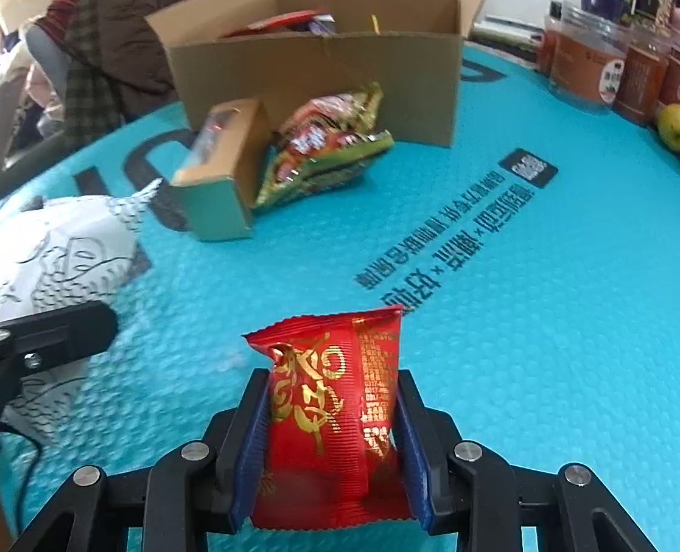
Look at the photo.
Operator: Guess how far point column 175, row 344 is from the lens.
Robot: 16.8 centimetres.
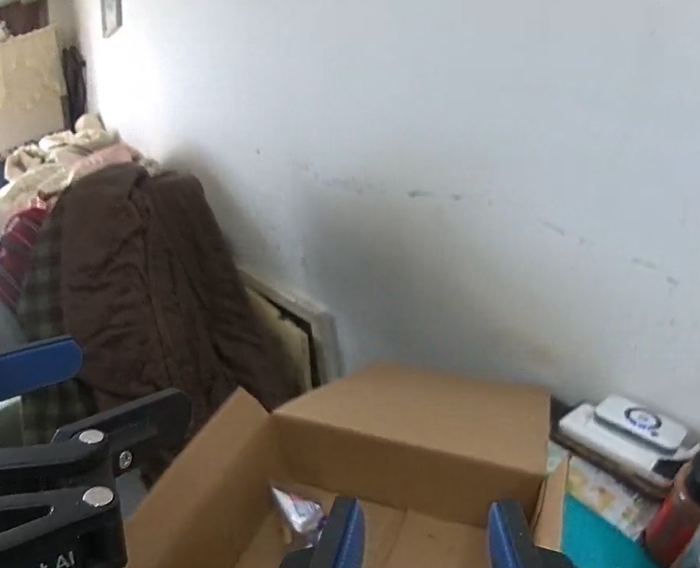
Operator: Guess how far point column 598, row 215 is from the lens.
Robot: 42.9 centimetres.
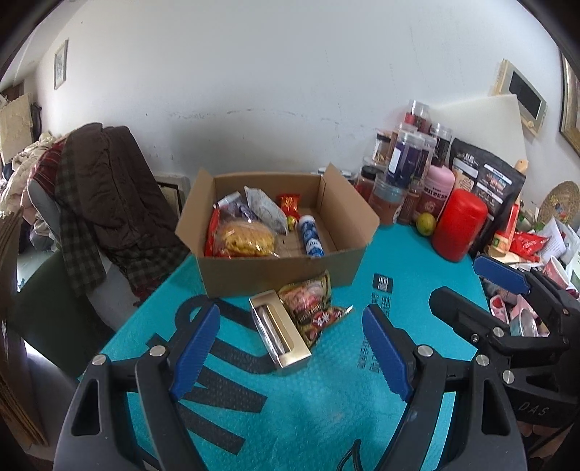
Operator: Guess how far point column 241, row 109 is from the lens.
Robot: 59.9 centimetres.
